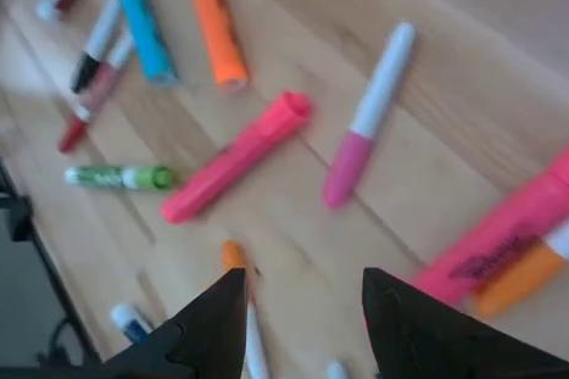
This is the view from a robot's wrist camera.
What tool-frame translation puts the tip on the pink cap at (349,168)?

I'd say 2.8 cm right, 0.9 cm up and 8.9 cm forward.

How much should the hand move in the plane normal to the approach direction to point right at the thick pink marker at (238,156)?

Correction is 2.7 cm left and 0.8 cm up.

How far does the hand need to go straight ahead to be even with the small orange-capped white marker at (257,357)?

Estimated 9.3 cm.

